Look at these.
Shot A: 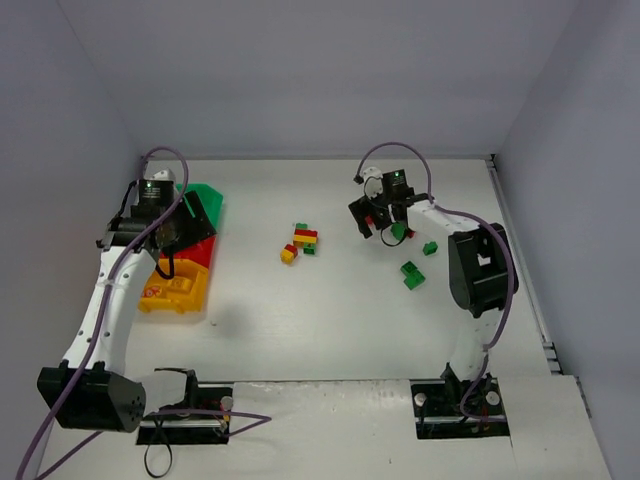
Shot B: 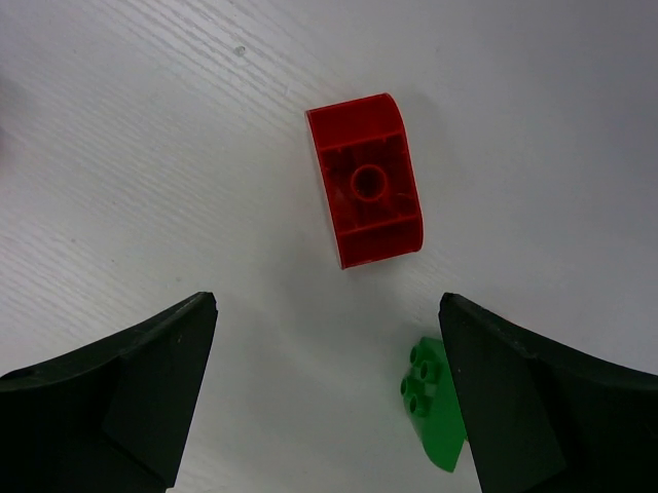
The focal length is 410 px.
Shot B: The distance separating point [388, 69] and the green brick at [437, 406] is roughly 14.5 cm.
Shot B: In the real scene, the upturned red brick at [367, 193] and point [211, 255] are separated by 7.9 cm, point to point.
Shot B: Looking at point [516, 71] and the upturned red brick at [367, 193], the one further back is point [516, 71].
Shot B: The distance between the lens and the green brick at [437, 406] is 16.6 cm.
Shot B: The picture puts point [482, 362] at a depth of 10.7 cm.
